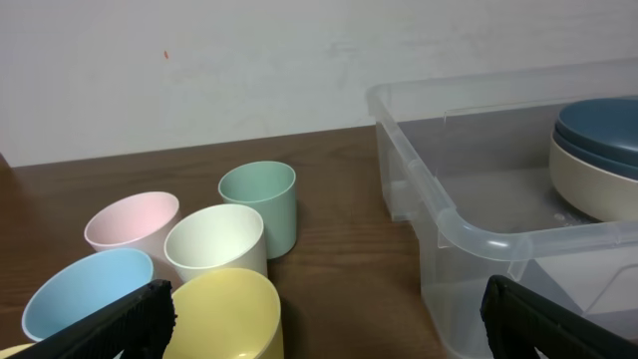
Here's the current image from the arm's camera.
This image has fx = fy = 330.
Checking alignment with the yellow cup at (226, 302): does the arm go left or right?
Going by the photo, left.
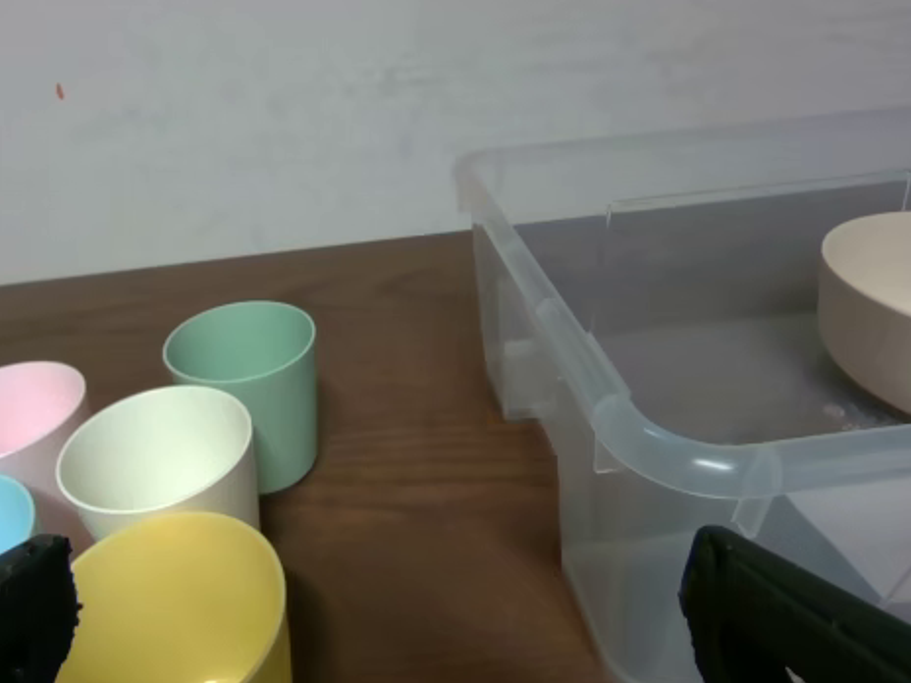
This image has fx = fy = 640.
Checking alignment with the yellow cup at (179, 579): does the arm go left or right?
Going by the photo, left.
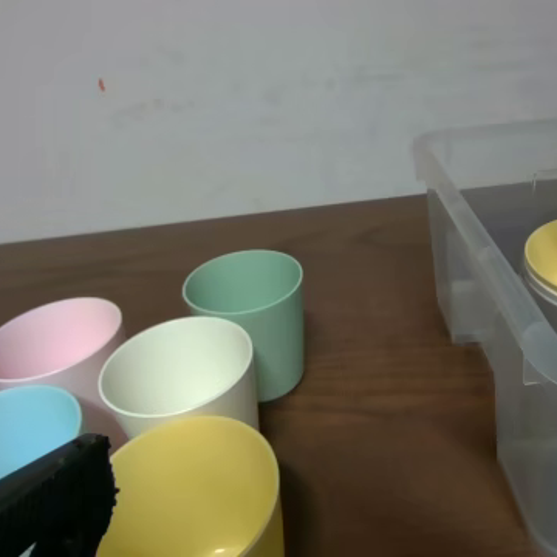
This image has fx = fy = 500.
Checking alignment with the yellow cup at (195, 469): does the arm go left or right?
Going by the photo, left.
